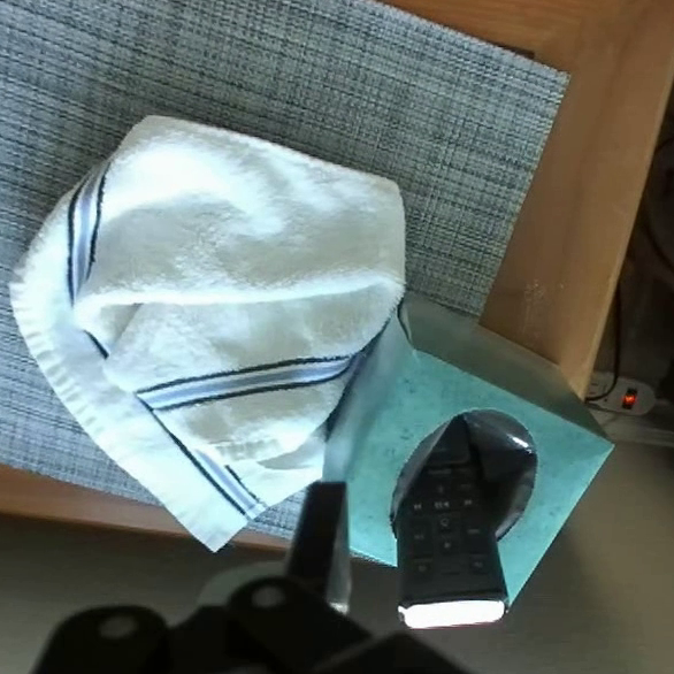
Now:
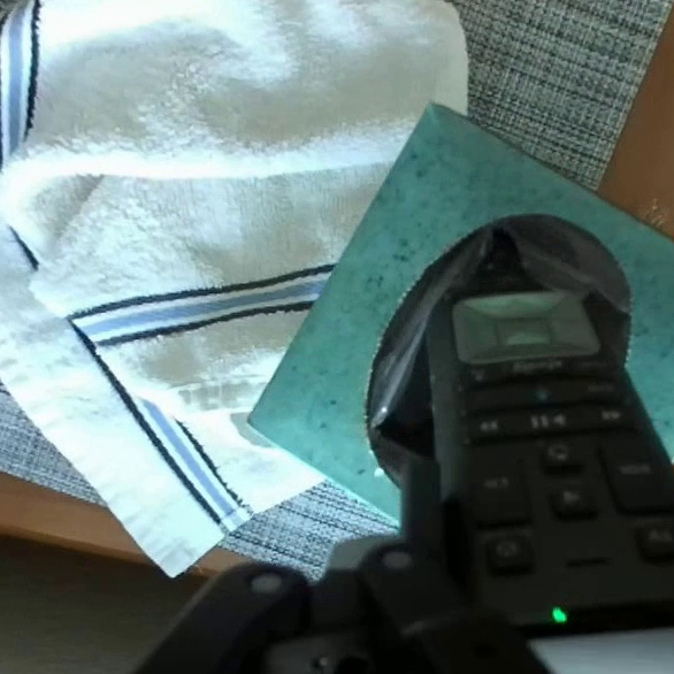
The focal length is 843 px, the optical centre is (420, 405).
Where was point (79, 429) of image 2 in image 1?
[143, 459]
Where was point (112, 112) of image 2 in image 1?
[157, 261]
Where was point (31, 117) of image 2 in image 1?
[93, 254]
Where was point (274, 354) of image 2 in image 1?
[280, 424]
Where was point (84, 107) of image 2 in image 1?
[136, 257]
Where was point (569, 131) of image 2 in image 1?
[474, 236]
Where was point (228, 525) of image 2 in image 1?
[250, 514]
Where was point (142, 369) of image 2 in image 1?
[188, 428]
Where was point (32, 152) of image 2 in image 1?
[103, 290]
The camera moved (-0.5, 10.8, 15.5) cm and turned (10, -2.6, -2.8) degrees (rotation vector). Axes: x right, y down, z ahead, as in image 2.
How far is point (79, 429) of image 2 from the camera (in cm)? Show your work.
Match in image 1: (143, 459)
Lens distortion: small
Without the rotation = (143, 459) rotated by (-10, 2.6, 2.8) degrees = (172, 595)
Shift in y = 595 - 429 = 166 px
Pixels from centre = 595 - 405 = 190 px
Depth = (focal length · move down - pixels from centre · move ahead) / shift = (843 · 10.8 - 190 · 15.5) / 166 = (9104.4 - 2945) / 166 = 6159.4 / 166 = 37.1 cm
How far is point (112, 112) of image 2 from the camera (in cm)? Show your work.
Match in image 1: (157, 261)
Lens distortion: small
Without the rotation = (157, 261) rotated by (-10, 2.6, 2.8) degrees = (206, 399)
Shift in y = 399 - 112 = 287 px
Pixels from centre = 399 - 405 = -6 px
Depth = (focal length · move down - pixels from centre · move ahead) / shift = (843 · 10.8 - (-6) · 15.5) / 287 = (9104.4 - (-93)) / 287 = 9197.4 / 287 = 32.0 cm
